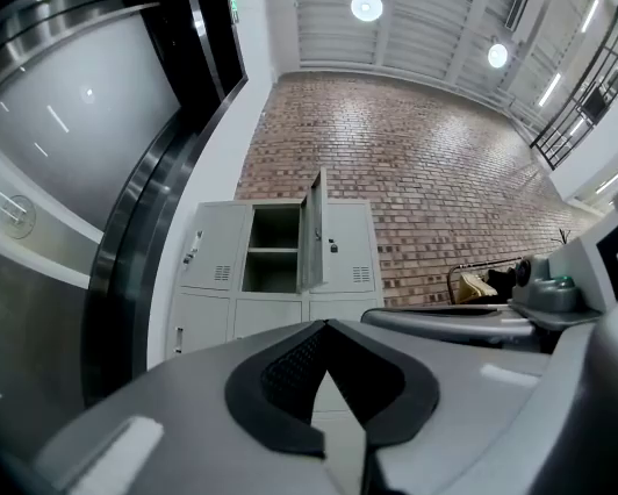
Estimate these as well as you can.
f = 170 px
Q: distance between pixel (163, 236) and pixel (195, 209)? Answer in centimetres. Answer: I get 27.7 cm.
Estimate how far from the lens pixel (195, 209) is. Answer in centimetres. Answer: Pixel (195, 209) sits about 87.0 cm away.
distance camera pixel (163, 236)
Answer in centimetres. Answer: Close to 64.3 cm.
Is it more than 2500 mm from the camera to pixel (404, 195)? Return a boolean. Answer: false
